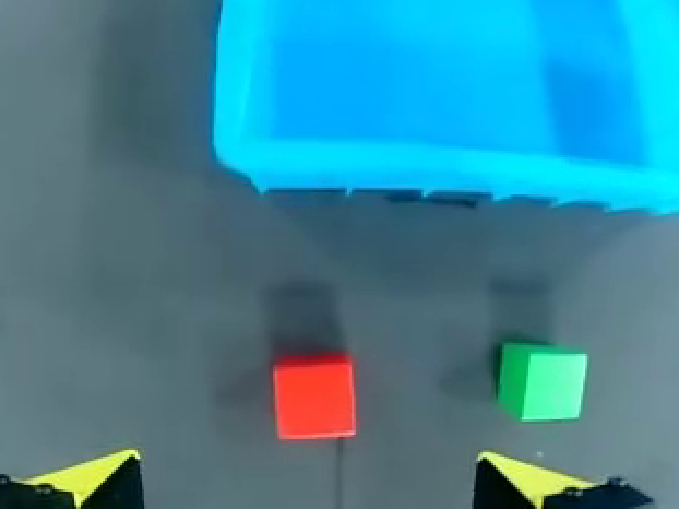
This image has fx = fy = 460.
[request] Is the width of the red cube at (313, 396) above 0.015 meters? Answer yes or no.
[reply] yes
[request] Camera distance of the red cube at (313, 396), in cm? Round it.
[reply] 17 centimeters
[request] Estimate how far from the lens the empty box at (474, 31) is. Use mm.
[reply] 192 millimeters
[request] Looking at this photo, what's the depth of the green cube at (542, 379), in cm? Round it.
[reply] 17 centimeters
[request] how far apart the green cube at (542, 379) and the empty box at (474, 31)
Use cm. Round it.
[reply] 17 centimeters
